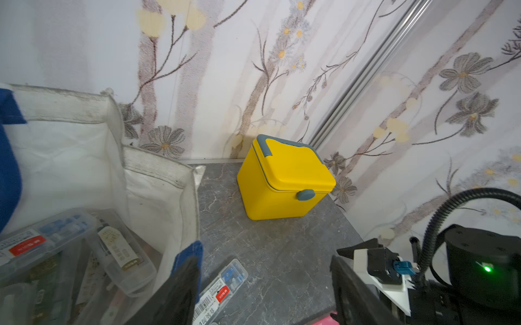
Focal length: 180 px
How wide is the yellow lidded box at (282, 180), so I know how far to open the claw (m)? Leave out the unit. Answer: 0.246
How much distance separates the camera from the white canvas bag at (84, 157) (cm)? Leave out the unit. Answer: 20.2
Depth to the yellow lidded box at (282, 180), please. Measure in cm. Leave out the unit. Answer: 36.9
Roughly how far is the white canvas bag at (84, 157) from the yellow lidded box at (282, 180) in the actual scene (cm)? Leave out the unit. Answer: 29.2
